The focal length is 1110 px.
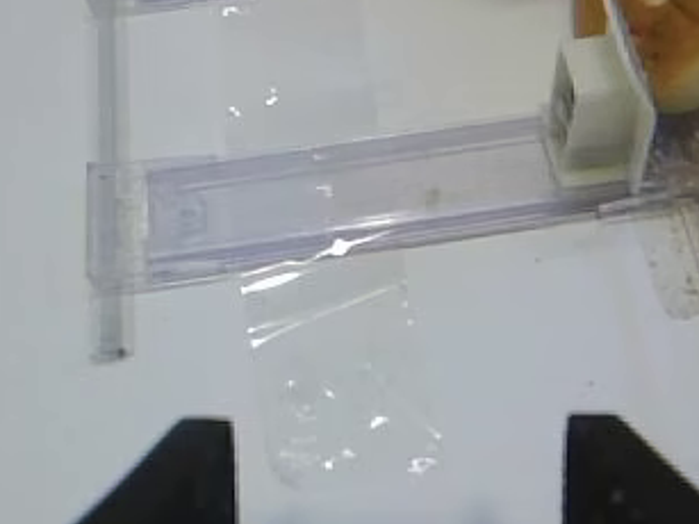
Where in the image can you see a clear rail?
(322,183)

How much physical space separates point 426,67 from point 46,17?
0.405 feet

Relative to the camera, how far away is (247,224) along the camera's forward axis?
1.039 feet

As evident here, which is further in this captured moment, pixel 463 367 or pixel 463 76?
pixel 463 76

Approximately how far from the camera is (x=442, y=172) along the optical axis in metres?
0.320

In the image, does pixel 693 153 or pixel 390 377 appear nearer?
pixel 390 377

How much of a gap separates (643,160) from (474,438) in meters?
0.085

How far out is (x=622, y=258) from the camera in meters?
0.302

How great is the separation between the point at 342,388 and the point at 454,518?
0.145 ft

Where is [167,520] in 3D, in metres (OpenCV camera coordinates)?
(-0.015, 0.021, 0.094)

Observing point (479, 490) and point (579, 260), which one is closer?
point (479, 490)

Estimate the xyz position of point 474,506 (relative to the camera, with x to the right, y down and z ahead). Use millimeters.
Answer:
(31, 60, 273)

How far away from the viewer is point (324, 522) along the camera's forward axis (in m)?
0.274

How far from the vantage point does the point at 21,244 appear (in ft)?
1.047

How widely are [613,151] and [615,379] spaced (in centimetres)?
6.1

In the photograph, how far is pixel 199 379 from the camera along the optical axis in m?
0.295

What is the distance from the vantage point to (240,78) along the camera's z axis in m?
0.342

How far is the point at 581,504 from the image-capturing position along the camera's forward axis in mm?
107
